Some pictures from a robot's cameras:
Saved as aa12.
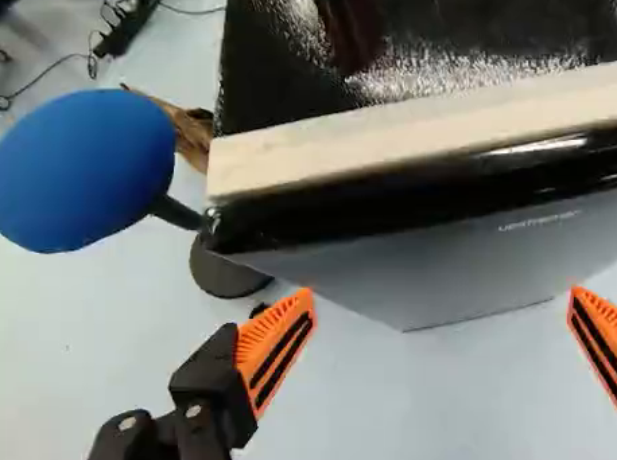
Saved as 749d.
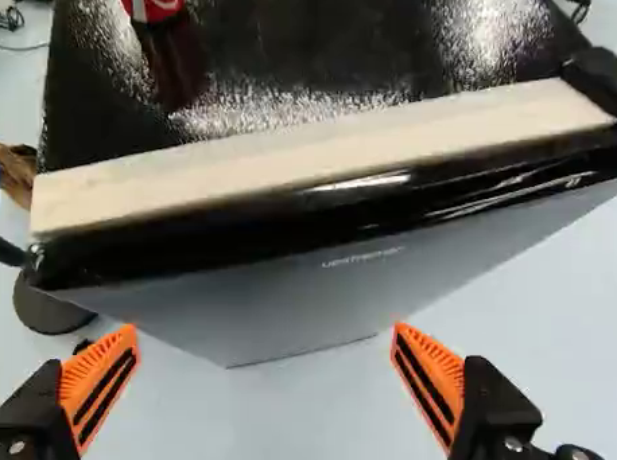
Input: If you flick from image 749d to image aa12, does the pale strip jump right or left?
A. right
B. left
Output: A
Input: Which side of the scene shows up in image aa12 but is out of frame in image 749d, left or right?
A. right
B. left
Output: B
